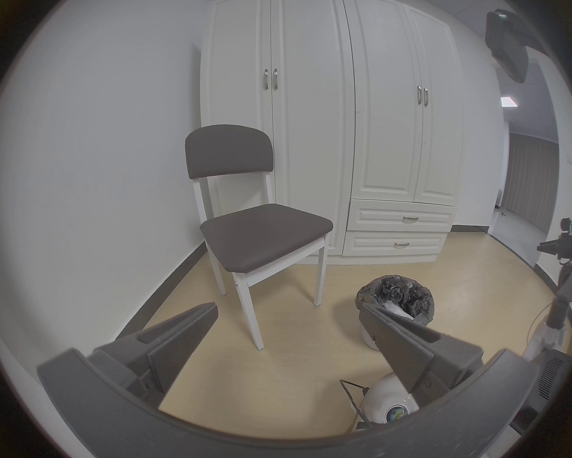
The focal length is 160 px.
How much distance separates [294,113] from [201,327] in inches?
33.15

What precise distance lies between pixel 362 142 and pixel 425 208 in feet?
1.845

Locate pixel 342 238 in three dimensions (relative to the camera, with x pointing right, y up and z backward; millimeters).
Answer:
(335, -55, -902)

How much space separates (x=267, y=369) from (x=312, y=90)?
118.8 cm

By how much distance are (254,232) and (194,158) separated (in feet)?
1.195

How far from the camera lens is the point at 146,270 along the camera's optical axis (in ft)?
2.030

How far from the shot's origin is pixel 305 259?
1.007m

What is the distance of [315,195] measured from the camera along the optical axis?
0.814 m

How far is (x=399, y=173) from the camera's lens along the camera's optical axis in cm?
70.6

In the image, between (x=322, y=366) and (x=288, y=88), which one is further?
(x=288, y=88)

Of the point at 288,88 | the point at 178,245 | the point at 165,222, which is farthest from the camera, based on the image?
the point at 178,245

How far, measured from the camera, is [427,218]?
30.16 inches

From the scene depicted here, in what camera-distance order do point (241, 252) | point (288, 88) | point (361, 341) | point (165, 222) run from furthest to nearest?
point (165, 222) → point (288, 88) → point (361, 341) → point (241, 252)

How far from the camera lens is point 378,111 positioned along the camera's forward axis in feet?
1.933

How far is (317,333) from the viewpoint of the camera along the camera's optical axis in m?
0.580

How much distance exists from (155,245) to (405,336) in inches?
38.57

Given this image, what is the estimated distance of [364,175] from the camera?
738 millimetres

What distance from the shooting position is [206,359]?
18.18 inches

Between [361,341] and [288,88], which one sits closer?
[361,341]

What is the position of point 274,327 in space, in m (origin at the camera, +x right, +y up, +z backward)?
(-0.048, -0.429, -0.614)

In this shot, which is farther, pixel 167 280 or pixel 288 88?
pixel 167 280

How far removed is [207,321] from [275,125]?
822 mm

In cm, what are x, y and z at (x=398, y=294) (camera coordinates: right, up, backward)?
(42.2, -24.6, -48.2)
